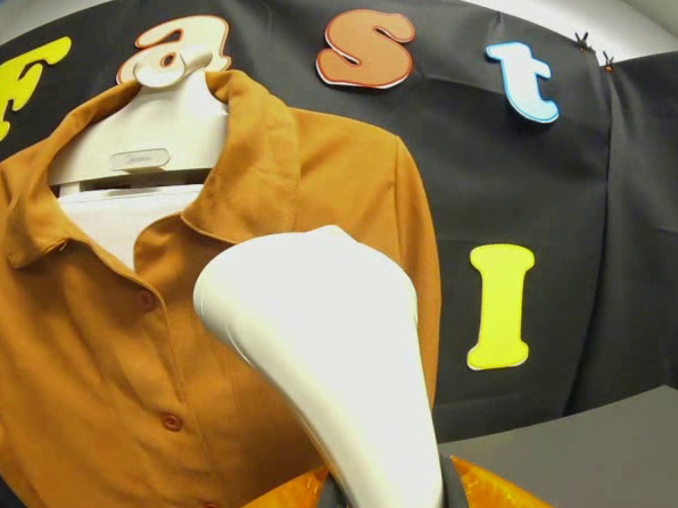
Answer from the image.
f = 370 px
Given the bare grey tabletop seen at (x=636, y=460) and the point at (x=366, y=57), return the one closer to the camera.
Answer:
bare grey tabletop seen at (x=636, y=460)
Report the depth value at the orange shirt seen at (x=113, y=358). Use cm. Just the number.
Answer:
22.3
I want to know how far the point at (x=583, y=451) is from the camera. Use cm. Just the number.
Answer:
29.7
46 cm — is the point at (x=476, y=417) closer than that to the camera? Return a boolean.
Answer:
False
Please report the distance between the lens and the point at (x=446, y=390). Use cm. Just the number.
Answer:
76.0
